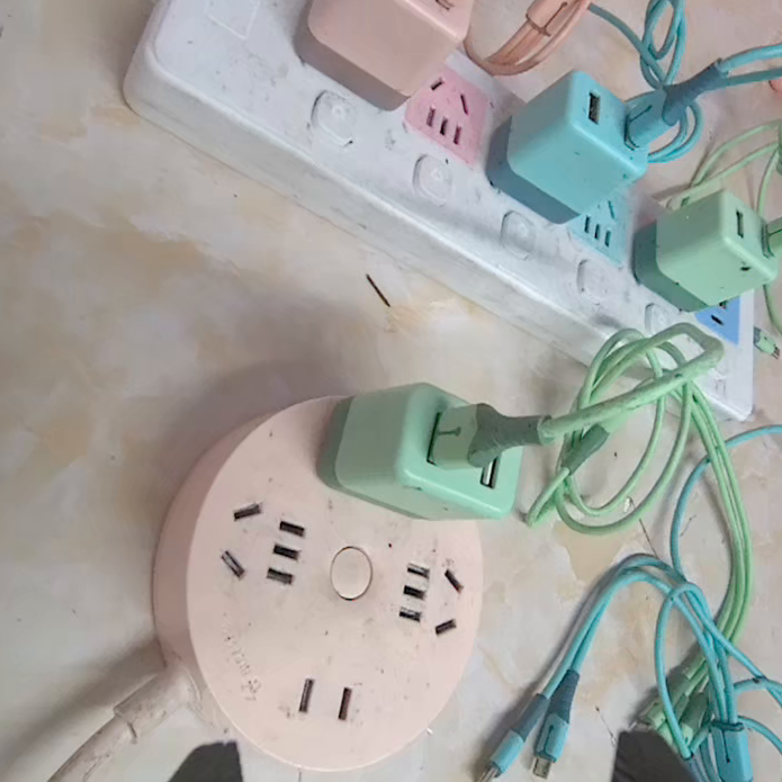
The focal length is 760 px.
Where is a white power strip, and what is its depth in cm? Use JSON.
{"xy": [219, 79], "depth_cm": 23.1}
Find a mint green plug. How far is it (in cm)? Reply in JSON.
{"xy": [392, 463], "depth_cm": 19.3}
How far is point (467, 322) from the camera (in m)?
0.311
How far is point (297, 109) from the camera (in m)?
0.246
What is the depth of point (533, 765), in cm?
28.5
